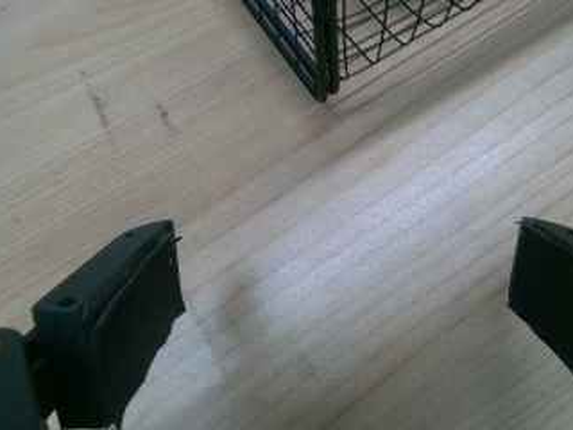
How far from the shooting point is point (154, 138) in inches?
5.74

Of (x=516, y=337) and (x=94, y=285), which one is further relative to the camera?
(x=516, y=337)

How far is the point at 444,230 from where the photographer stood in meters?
0.121

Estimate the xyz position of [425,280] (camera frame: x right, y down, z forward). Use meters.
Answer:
(0.043, 0.020, 0.117)

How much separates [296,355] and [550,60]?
0.135 m

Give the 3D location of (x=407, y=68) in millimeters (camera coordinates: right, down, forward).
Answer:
(44, -54, 140)

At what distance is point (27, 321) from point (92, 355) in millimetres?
89

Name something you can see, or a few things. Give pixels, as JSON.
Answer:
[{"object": "wire basket", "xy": [346, 34]}]

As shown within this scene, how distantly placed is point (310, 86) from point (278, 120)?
0.017 meters

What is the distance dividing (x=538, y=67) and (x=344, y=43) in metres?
0.069

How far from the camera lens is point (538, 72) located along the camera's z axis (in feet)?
0.435

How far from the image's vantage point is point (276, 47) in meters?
0.142

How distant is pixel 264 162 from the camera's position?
0.137m

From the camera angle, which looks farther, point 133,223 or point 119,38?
point 119,38

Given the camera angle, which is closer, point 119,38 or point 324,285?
point 324,285

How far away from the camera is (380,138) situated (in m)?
0.134

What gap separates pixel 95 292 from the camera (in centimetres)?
6.5

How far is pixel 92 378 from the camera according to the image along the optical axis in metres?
0.063
